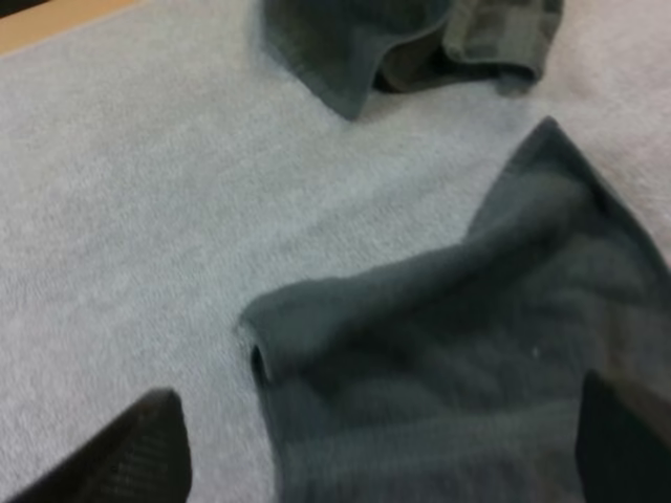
(1) Which is closest to the camera between point (x=319, y=176) and the towel near (x=452, y=345)? Answer in a sentence.
Solution: Between point (x=319, y=176) and the towel near (x=452, y=345), the one closer to the camera is the towel near (x=452, y=345).
(2) Is the distance from the camera to point (x=496, y=69) greater than the distance to point (x=55, y=300)? Return a boolean.
Solution: True
(3) From where this photo was taken, how far away is point (x=76, y=413)? Round it. Answer in a sentence.
Solution: The z-distance from the camera to point (x=76, y=413) is 35 cm.
(4) Please give distance of the towel near (x=452, y=345) from point (x=496, y=69). Round it. Answer in a sentence.
Solution: The distance separating the towel near (x=452, y=345) and point (x=496, y=69) is roughly 24 cm.
